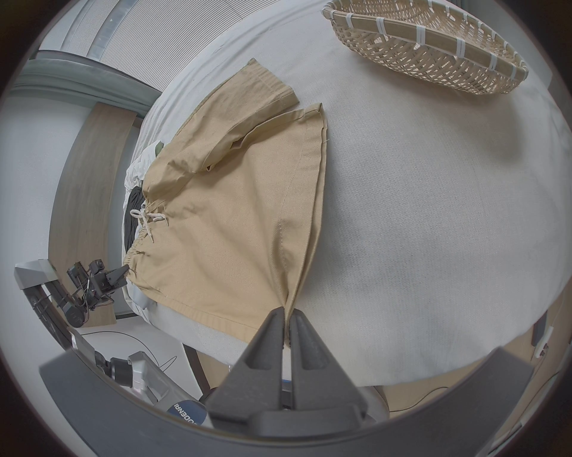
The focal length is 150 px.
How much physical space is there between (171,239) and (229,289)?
18.3 cm

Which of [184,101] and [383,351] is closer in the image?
[383,351]

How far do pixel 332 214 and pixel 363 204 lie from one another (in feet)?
0.10

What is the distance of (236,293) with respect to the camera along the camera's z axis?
0.570 feet

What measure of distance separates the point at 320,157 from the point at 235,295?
0.595 feet

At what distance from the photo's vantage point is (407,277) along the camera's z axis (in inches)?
4.39

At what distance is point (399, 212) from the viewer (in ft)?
0.39

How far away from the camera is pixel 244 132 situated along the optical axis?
18.0cm

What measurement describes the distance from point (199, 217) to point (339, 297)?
0.738 feet

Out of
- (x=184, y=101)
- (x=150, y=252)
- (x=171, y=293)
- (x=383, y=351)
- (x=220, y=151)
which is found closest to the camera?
(x=383, y=351)

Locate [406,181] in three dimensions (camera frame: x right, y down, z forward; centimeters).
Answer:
(11.0, -4.4, 11.5)

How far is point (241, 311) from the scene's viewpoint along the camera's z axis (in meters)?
0.17

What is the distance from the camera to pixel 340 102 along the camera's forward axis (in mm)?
144

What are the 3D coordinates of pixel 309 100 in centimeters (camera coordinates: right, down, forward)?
(3.1, -16.8, 16.4)

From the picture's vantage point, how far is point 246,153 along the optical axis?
0.19m

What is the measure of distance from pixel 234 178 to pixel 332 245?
153 millimetres

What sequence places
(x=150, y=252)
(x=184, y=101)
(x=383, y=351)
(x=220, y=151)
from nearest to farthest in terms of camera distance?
(x=383, y=351), (x=220, y=151), (x=150, y=252), (x=184, y=101)

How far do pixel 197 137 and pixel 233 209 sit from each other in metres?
0.20

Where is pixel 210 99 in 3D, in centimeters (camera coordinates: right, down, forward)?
(-16.4, -28.3, 25.4)

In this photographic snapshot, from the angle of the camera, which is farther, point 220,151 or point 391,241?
point 220,151

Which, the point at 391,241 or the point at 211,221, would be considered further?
the point at 211,221

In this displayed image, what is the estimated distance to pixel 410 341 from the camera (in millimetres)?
102

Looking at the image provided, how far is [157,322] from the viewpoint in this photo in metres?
0.35
